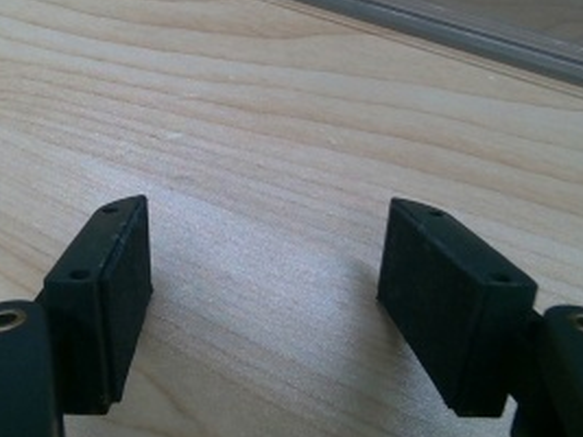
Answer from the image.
Operator: Which is farther from the spot the photo was taken from, the spot at pixel (36, 143) or the spot at pixel (295, 427)?
Robot: It's the spot at pixel (36, 143).
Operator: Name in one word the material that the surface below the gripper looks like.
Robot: Wood
Operator: Estimate depth: the spot at pixel (435, 171). Report lengths in centimeters.
Robot: I'd estimate 13.3 cm.
Operator: How much distance separates the camera from the spot at pixel (346, 278) in centimeters?
Robot: The camera is 11.4 cm from the spot at pixel (346, 278).
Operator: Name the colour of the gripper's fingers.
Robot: Black
Operator: Distance from camera: which is greater, the worktop at (204, 121) or the spot at pixel (361, 22)?
Robot: The spot at pixel (361, 22) is further away.
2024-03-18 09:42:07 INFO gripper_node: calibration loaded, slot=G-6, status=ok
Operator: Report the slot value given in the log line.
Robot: The slot value is G-6.
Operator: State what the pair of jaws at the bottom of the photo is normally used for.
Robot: Gripping and holding objects
